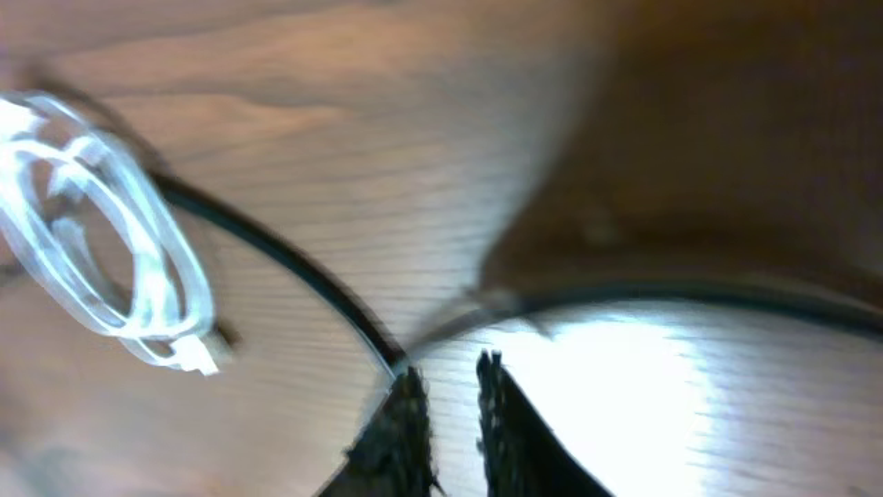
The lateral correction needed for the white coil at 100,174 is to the left.
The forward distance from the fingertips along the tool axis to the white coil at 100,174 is 3.3 inches.
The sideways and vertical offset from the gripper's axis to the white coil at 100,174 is 4.8 inches to the left and 1.1 inches up.
